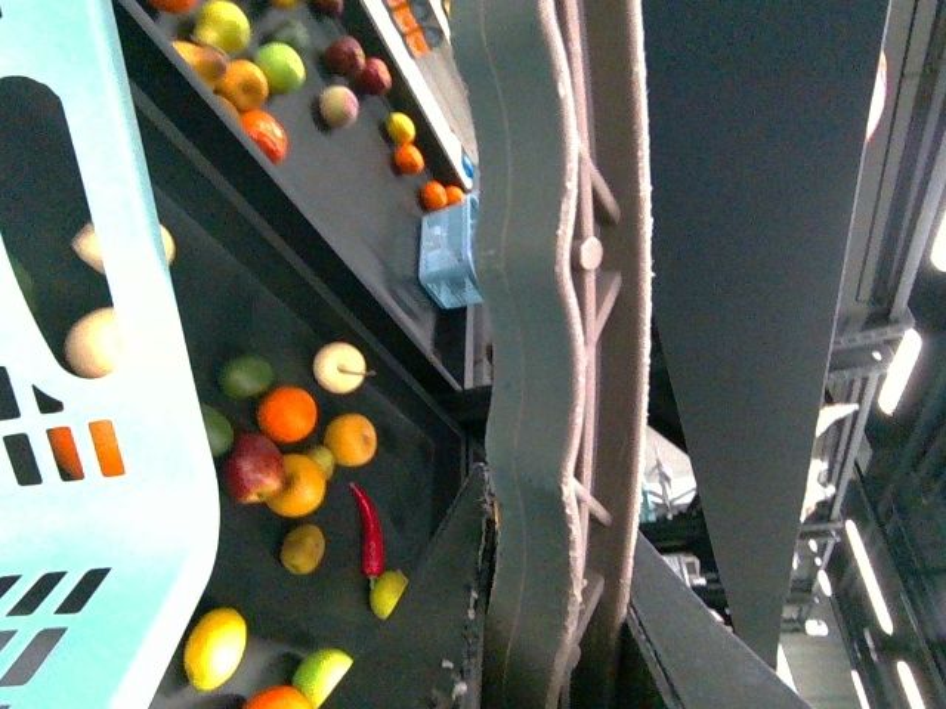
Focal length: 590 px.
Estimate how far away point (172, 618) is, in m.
0.22
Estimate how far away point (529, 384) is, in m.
0.07
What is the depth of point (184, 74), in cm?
73.5
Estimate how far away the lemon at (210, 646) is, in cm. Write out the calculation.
Physical span ≈ 5.9 cm
Edges: (190, 636), (239, 661)
Apparent span = √((239 − 190)² + (661 − 636)²) = 55 px
Depth = focal length × physical span / apparent span = 590 × 5.9 / 55 = 63.3 cm
